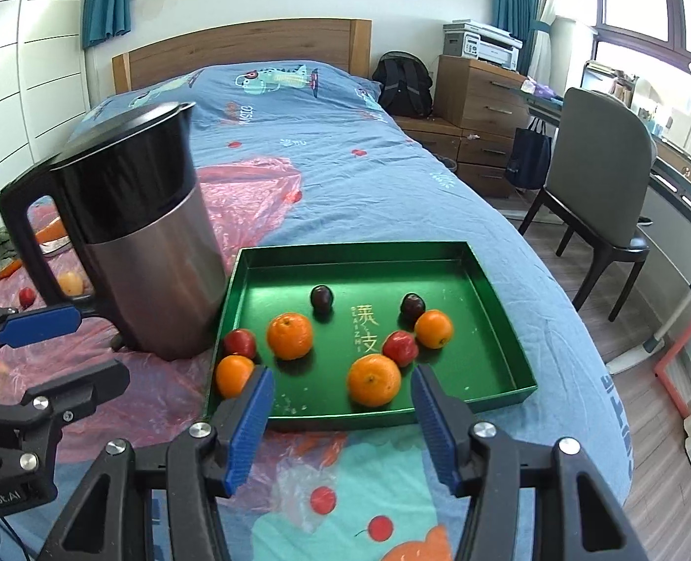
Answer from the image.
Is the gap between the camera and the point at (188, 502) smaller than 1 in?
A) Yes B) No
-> B) No
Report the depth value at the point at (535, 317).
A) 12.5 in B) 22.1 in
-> A) 12.5 in
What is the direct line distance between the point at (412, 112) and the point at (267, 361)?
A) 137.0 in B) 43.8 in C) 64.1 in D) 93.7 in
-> C) 64.1 in
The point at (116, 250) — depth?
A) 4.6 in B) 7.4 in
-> B) 7.4 in
